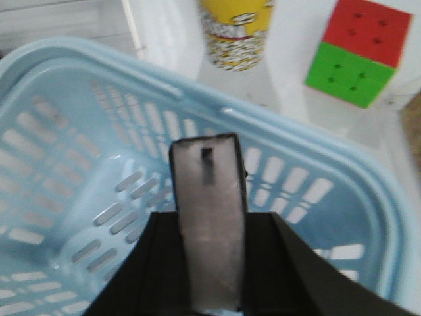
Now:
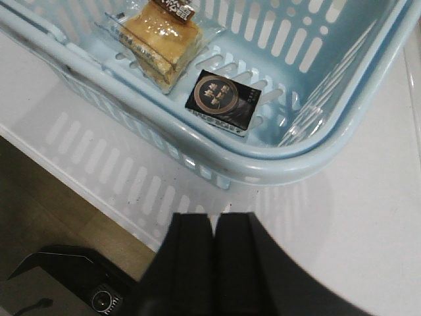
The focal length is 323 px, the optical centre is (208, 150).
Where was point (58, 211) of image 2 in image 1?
hidden
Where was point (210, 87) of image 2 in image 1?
hidden
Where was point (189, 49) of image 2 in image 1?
hidden
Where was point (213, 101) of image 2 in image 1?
hidden
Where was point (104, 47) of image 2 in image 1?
[77, 215]
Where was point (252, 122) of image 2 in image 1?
hidden
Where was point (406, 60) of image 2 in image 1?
[395, 174]
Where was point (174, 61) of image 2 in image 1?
hidden
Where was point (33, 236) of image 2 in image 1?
out of view
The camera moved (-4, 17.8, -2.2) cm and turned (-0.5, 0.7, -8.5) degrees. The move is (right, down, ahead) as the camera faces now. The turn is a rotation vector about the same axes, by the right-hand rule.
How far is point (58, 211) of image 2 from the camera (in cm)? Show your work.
Match in image 1: hidden, so can't triangulate
Depth ≈ 108.8 cm
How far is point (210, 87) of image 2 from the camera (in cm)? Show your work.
Match in image 1: hidden, so can't triangulate
Depth ≈ 36.1 cm
